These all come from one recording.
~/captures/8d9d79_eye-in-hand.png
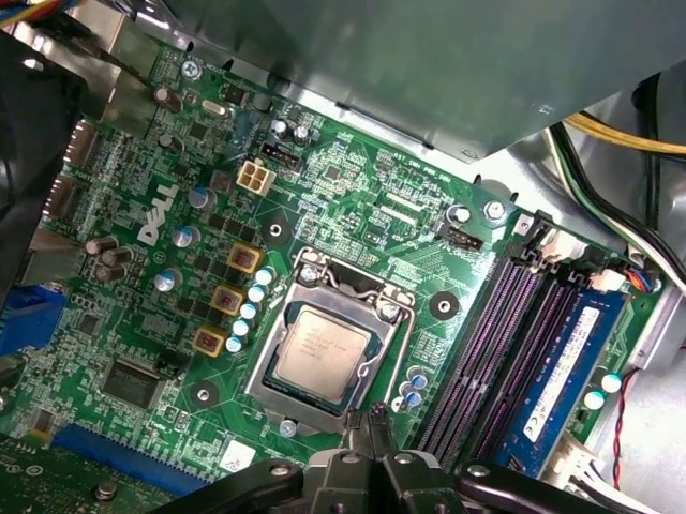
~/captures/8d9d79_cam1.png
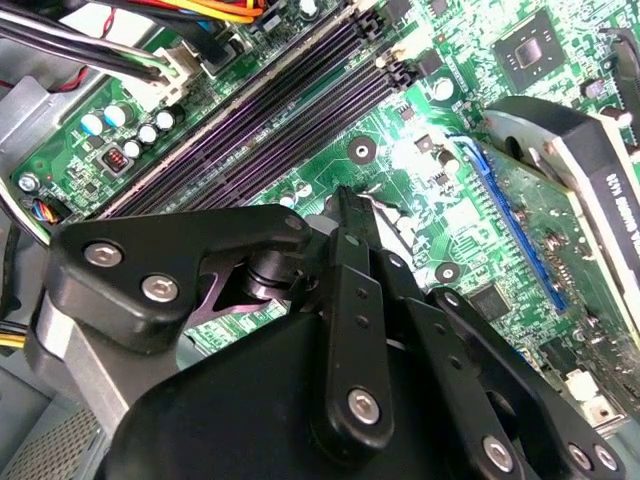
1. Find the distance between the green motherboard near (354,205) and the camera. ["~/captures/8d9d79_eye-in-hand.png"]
17.2 centimetres.
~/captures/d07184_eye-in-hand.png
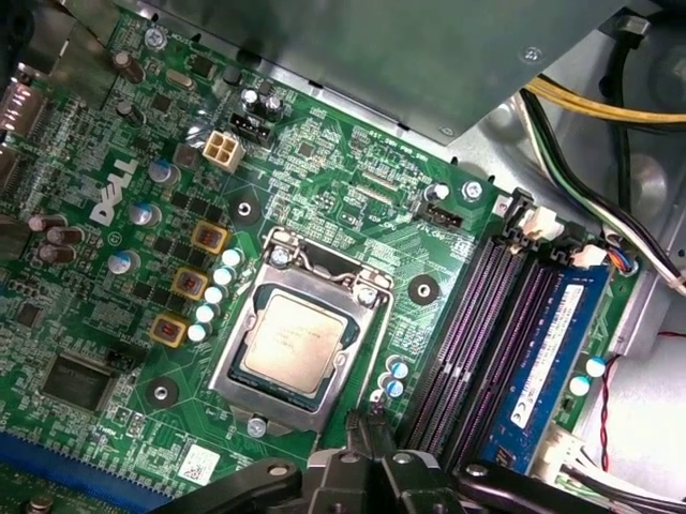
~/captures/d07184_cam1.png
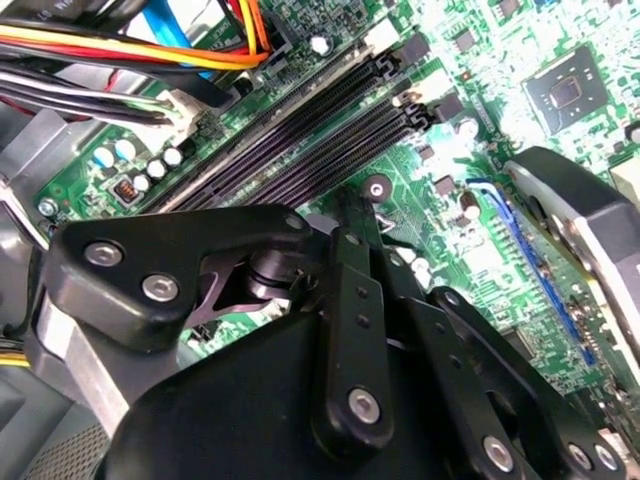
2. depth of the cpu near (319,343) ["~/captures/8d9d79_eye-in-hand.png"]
17.0 centimetres.
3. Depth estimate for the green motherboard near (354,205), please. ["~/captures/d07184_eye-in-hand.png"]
16.4 centimetres.
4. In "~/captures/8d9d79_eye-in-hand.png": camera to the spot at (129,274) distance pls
17.3 centimetres.
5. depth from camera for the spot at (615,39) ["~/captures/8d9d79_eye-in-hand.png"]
7.0 centimetres.
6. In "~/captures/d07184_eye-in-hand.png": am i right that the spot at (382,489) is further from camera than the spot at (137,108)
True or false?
False.
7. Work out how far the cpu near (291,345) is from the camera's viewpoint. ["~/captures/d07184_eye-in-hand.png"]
15.6 centimetres.
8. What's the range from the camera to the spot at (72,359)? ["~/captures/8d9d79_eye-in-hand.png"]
17.5 centimetres.
